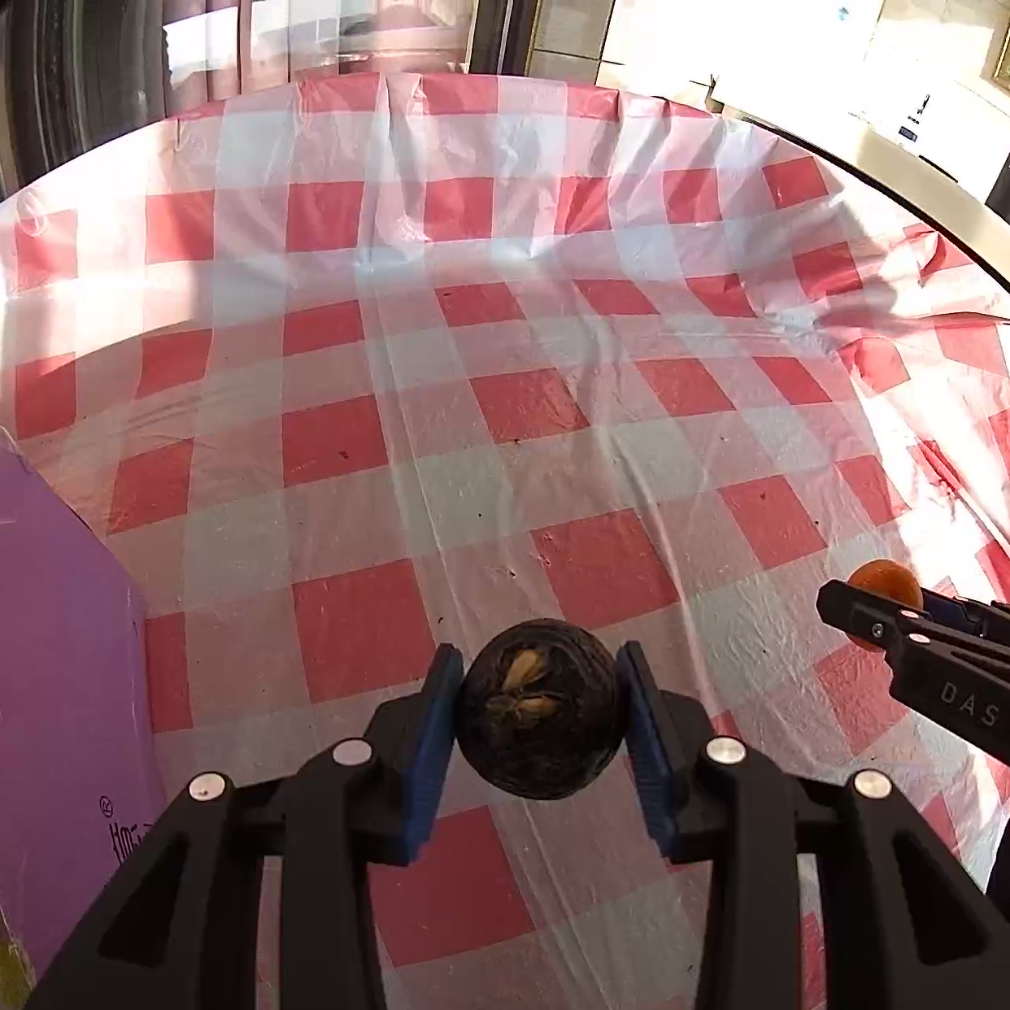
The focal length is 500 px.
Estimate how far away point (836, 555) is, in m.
0.264
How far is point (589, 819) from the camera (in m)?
0.173
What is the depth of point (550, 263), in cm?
38.4
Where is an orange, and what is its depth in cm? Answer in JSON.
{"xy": [882, 584], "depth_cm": 15.7}
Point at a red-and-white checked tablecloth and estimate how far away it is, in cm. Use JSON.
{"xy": [463, 367], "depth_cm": 29.5}
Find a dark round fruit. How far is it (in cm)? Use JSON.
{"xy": [541, 712], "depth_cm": 9.8}
